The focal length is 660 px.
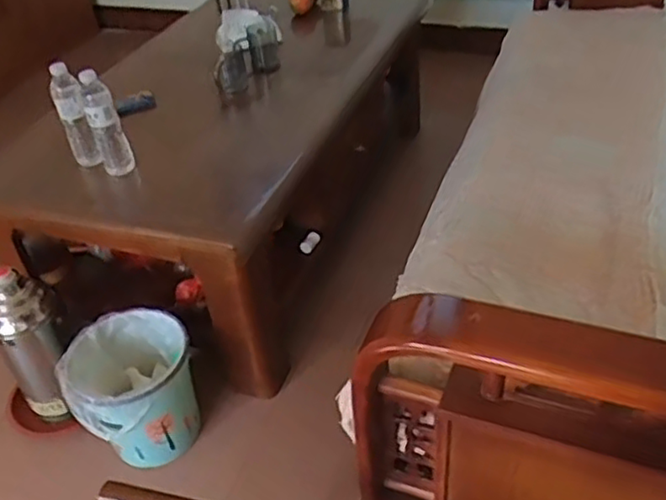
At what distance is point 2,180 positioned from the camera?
230.3cm

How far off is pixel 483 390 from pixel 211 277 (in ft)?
1.964

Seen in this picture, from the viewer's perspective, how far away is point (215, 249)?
3.936 ft

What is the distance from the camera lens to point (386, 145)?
2.131 m

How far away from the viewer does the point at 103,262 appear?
1.544 m

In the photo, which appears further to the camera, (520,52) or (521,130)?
(520,52)

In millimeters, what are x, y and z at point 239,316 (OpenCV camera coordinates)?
(-187, 132, 1314)

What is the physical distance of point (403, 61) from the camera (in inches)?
85.07

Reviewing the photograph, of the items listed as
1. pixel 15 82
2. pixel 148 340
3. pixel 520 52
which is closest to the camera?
pixel 148 340

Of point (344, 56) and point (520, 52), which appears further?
point (344, 56)

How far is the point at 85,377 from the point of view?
4.166ft

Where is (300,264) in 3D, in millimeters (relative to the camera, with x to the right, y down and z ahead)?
(-78, 36, 1595)

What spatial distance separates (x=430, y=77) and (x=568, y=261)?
1223mm

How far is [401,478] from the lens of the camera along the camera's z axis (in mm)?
1098

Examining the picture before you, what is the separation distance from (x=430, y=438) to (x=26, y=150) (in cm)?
201.4

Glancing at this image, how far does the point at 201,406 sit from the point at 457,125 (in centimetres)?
140.2

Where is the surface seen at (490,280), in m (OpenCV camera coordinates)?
(0.267, 0.052, 1.115)

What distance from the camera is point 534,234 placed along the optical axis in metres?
1.257

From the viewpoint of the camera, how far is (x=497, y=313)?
83.8 cm

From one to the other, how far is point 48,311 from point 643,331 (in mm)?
1105

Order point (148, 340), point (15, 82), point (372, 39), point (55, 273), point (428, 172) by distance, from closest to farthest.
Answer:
point (148, 340), point (55, 273), point (372, 39), point (428, 172), point (15, 82)

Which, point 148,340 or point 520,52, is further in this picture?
point 520,52

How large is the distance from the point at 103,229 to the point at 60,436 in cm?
47.9
